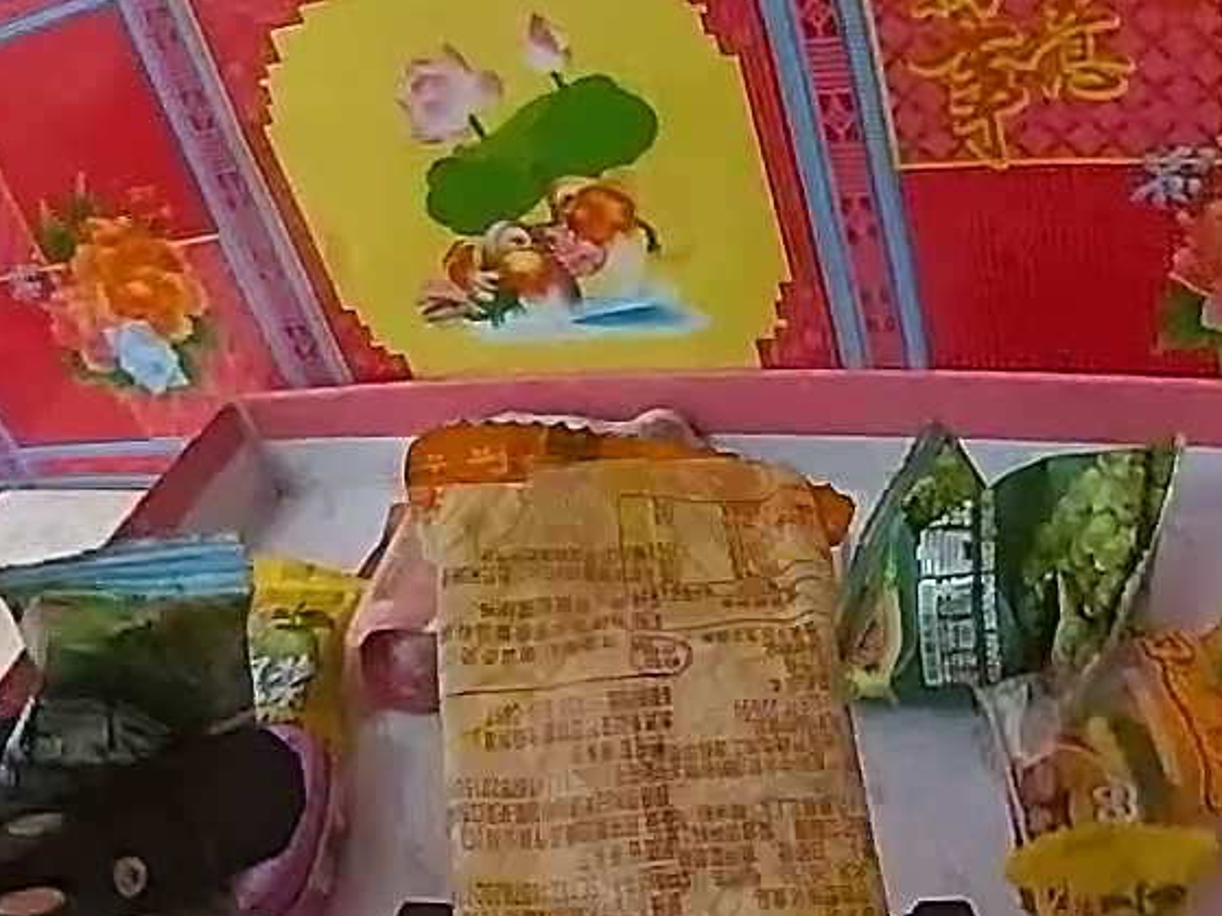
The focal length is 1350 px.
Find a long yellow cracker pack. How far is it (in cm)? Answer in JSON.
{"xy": [650, 790], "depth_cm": 11.9}
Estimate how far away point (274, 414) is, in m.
0.34
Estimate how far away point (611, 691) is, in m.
0.13
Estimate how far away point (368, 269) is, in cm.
30.6
